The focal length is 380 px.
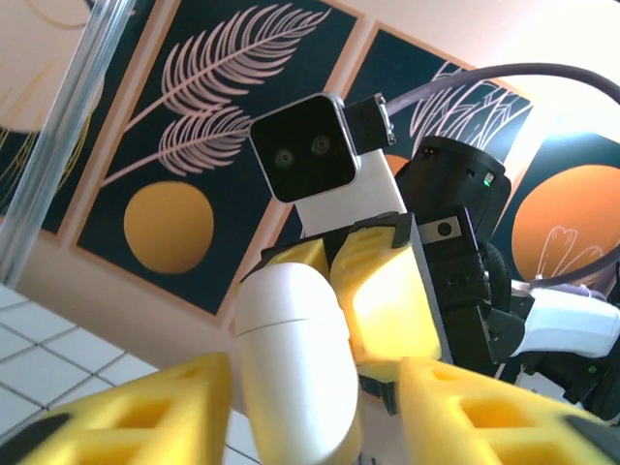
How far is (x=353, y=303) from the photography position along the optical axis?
0.10 meters

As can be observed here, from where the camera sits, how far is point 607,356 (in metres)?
0.38

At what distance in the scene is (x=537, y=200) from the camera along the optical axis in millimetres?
691

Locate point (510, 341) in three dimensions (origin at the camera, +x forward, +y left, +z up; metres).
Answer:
(0.258, -0.137, -0.073)

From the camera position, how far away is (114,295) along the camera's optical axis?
74.2cm

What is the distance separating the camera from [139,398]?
6.9cm

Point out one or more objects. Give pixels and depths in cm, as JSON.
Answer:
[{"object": "charging case", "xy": [291, 368], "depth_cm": 7.7}]

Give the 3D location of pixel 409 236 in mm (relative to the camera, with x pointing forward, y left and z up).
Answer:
(120, -32, -1)

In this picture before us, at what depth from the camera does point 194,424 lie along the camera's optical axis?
0.07m

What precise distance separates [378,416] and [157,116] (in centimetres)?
70.3

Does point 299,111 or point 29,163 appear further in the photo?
point 29,163

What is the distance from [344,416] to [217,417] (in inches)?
1.04

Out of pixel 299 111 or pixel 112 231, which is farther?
pixel 112 231

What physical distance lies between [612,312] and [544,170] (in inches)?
15.33

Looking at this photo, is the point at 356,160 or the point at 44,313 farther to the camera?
the point at 44,313

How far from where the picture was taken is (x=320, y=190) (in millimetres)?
176

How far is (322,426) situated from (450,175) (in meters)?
0.19

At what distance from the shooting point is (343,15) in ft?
2.26
